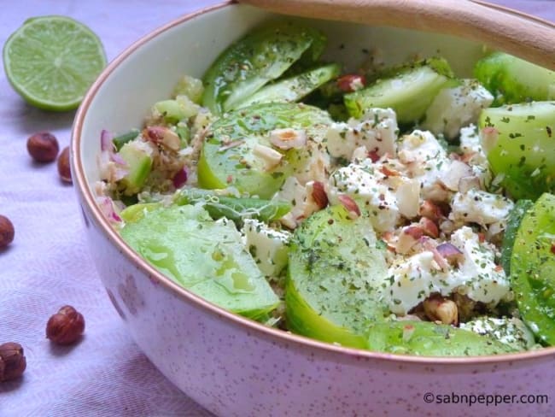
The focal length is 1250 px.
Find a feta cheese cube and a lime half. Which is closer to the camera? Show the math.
Feta cheese cube: at (364, 134), depth ~ 47.1 cm
Lime half: at (53, 61), depth ~ 58.7 cm
Comparison: 47.1 < 58.7
Closer to the camera: feta cheese cube
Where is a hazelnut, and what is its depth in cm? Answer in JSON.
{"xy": [65, 325], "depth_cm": 47.4}
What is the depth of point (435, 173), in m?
0.461
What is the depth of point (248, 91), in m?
0.512
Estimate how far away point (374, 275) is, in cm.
42.2
